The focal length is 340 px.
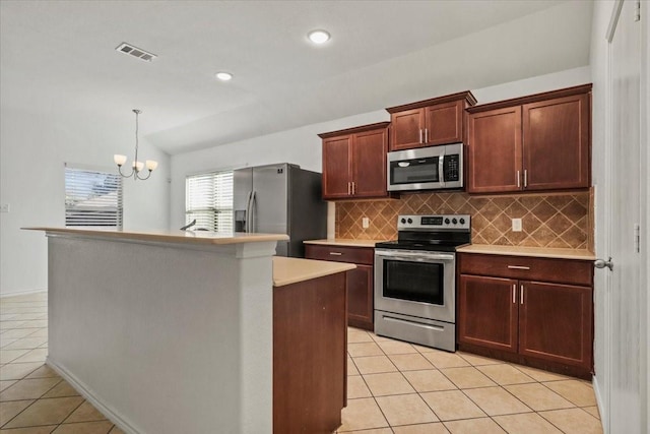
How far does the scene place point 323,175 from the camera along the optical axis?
406 cm

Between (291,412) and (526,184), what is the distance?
2520 mm

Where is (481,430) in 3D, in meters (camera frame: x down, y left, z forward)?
(1.15, -0.84, 1.83)

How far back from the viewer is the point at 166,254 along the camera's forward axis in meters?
1.54

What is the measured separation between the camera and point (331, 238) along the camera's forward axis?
4320 millimetres

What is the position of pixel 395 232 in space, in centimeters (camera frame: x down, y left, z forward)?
(17, -81, 389)

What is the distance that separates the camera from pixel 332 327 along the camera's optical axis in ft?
5.66

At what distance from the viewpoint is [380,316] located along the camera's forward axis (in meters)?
3.31

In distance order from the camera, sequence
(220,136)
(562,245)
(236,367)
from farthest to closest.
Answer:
1. (220,136)
2. (562,245)
3. (236,367)

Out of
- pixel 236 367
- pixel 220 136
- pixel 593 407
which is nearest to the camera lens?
pixel 236 367

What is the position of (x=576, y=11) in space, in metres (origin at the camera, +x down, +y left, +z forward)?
(-1.48, -1.82, 2.46)

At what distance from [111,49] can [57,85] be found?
148 centimetres

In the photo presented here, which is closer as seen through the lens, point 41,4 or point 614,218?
point 614,218

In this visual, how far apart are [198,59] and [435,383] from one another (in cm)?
354

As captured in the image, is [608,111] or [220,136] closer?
[608,111]

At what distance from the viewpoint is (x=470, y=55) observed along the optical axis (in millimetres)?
3016

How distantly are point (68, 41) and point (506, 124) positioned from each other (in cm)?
394

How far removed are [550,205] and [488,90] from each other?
1.25 meters

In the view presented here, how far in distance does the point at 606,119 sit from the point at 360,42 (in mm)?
1954

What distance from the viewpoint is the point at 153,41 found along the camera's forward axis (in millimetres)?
3039

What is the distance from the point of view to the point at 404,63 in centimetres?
328

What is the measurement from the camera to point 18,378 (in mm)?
2393

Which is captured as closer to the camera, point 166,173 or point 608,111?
point 608,111
